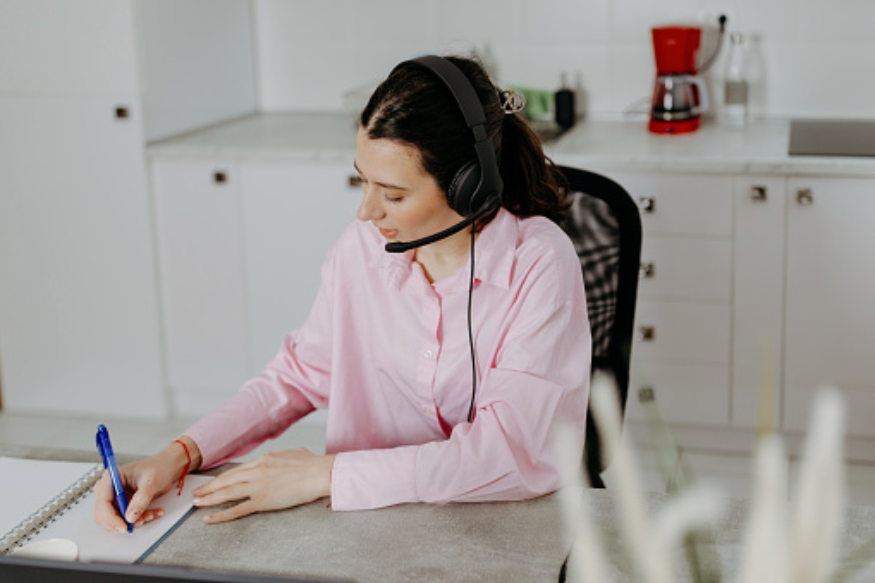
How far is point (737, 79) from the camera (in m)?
3.04
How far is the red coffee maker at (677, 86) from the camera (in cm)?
295.1
